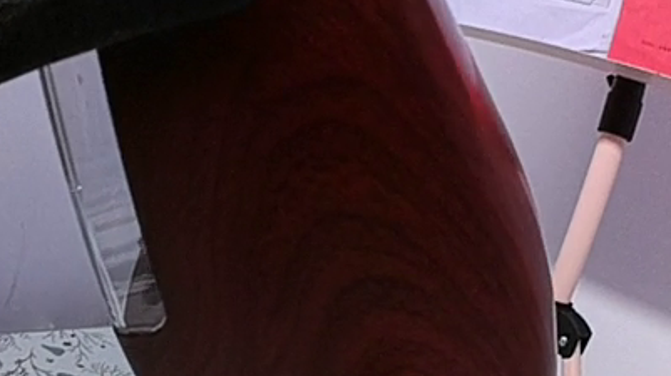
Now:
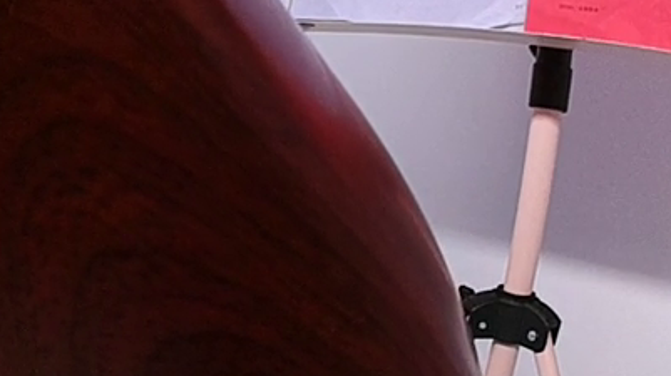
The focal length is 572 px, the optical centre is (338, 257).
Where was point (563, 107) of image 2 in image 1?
[628, 136]
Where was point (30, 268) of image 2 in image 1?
moved
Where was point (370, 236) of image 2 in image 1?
moved
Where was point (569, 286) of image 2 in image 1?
[600, 311]
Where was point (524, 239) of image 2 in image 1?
[572, 251]
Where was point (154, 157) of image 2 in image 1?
moved
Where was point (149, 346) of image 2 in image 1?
moved
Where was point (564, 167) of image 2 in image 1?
[617, 201]
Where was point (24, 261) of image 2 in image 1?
moved
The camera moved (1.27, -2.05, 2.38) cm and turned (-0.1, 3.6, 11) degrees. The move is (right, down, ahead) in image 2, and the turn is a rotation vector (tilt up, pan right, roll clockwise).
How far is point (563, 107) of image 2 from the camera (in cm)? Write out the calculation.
Same point in image 1: (628, 136)
Lens distortion: too large to triangulate
Depth ~ 31.0 cm
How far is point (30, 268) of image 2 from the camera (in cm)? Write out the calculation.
Same point in image 1: it moved, so can't triangulate
Depth ~ 6.2 cm
